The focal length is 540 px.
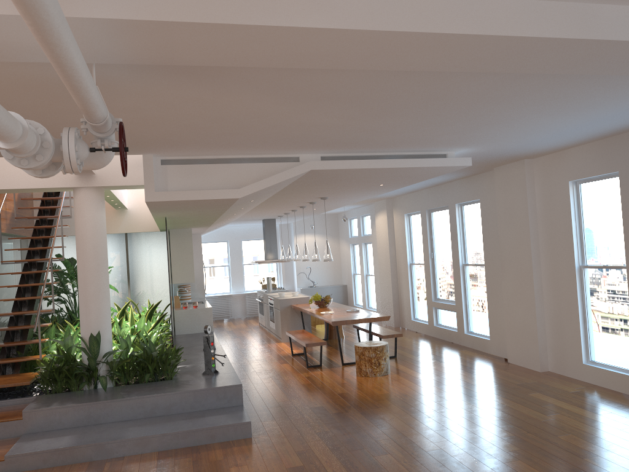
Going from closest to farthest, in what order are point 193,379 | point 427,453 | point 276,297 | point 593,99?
1. point 593,99
2. point 427,453
3. point 193,379
4. point 276,297

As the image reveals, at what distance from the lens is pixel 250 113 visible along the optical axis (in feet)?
12.6

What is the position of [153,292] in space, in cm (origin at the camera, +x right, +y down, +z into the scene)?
(-304, 107, 1030)

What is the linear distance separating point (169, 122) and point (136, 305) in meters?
6.51

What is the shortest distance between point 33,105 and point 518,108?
11.2ft

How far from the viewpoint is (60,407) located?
527 centimetres

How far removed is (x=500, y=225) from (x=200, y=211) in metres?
4.07

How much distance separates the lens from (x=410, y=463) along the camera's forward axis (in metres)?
4.28

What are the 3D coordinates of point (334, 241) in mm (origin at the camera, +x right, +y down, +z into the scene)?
(560, 164, 15286)

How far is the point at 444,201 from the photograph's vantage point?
30.6 ft

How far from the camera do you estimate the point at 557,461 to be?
4124mm

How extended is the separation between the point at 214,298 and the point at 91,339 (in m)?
9.17

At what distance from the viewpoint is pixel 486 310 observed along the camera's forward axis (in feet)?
27.4

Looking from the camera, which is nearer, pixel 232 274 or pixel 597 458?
pixel 597 458

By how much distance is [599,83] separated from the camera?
3658 millimetres

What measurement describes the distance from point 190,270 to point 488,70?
25.4 ft

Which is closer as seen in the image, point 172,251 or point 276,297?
point 172,251

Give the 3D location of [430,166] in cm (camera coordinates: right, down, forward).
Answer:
(124, -74, 580)

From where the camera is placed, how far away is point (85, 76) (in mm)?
1978

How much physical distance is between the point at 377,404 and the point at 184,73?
14.1ft

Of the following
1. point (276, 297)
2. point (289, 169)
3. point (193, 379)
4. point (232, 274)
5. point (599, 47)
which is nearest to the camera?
point (599, 47)

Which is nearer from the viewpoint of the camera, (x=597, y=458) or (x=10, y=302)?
(x=597, y=458)

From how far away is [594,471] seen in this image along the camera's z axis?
3.91 m
